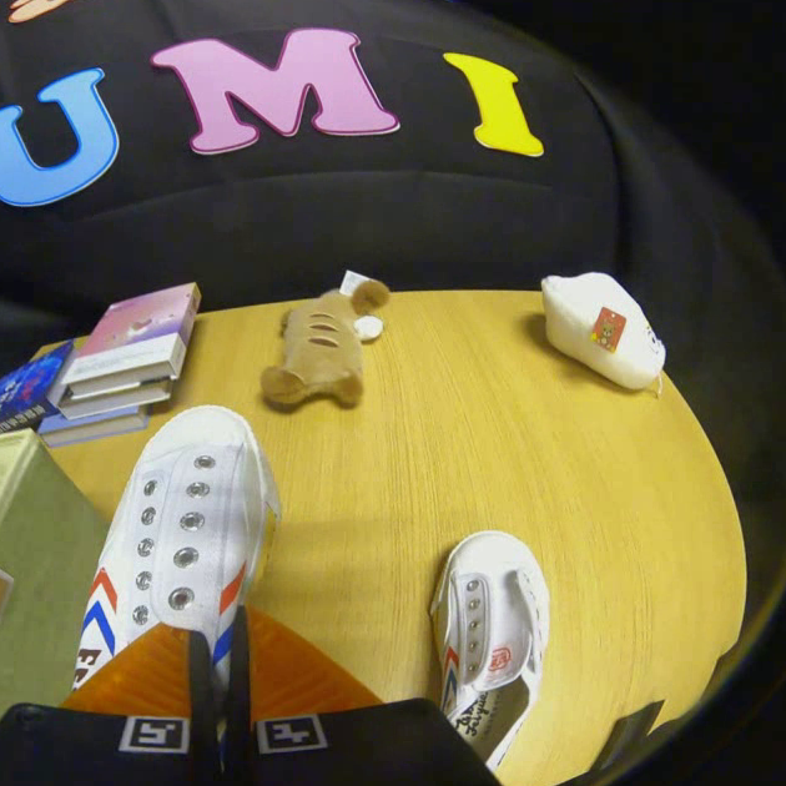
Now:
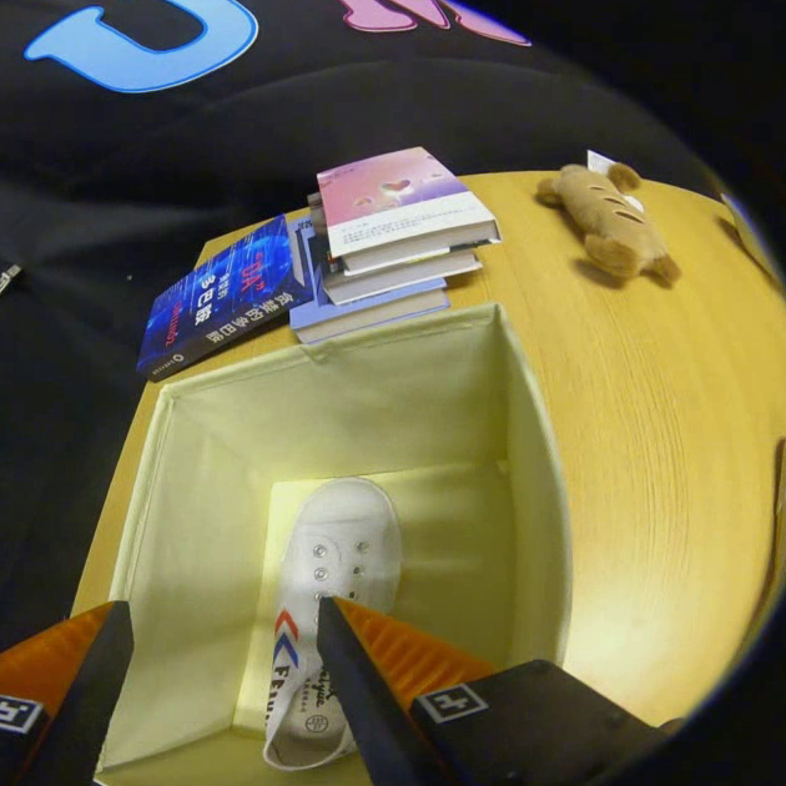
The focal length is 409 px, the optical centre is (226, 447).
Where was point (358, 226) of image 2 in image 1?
[90, 360]
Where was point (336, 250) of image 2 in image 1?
[67, 379]
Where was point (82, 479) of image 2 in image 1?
out of view
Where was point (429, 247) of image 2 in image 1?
[126, 381]
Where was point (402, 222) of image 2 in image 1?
[113, 360]
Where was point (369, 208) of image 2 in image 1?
[110, 345]
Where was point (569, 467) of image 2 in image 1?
hidden
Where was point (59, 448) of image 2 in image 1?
out of view
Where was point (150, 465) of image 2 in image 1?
out of view
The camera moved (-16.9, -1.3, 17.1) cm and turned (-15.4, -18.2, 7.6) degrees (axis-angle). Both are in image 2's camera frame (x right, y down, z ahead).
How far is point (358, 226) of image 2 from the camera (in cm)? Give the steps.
Match in image 1: (90, 360)
Lens distortion: too large to triangulate
Depth by eye ≈ 32.1 cm
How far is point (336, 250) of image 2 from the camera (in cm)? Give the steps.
Match in image 1: (67, 379)
Lens distortion: too large to triangulate
Depth by eye ≈ 32.2 cm
